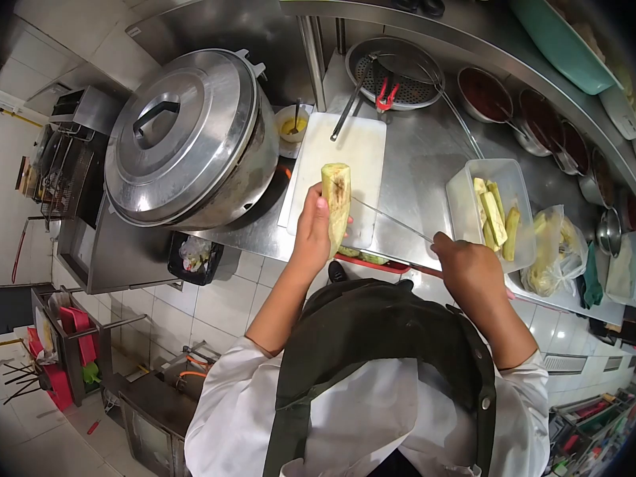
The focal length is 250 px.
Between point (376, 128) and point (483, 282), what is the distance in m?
0.47

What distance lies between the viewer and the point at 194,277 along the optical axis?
3.514 feet

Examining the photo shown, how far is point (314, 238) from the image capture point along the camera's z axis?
30.5 centimetres

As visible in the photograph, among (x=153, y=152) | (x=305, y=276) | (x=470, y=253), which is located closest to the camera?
(x=470, y=253)

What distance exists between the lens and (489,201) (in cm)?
44.9

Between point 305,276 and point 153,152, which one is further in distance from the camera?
point 153,152

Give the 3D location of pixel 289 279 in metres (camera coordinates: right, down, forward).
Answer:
(-0.039, 0.056, 0.329)

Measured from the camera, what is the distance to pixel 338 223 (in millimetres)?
344

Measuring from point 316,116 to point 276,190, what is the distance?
1.044ft

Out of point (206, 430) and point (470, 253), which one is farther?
point (470, 253)

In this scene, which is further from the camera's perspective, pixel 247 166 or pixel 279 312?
pixel 247 166

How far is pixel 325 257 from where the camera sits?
12.49 inches

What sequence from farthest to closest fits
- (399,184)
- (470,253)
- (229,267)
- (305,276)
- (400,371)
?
(229,267), (399,184), (305,276), (470,253), (400,371)

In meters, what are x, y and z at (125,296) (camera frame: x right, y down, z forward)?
(-1.625, 0.489, 1.561)

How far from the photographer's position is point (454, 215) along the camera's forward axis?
51.8cm

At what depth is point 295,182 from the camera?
0.59 meters

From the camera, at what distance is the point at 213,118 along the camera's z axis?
423 mm

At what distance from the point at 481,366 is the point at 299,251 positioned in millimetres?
261

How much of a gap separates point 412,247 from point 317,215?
0.32 m

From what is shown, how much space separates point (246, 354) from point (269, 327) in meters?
0.06

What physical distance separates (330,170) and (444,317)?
22.3 cm

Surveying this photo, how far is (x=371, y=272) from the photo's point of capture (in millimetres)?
1332

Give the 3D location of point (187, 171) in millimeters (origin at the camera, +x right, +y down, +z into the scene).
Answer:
(-260, -135, 429)
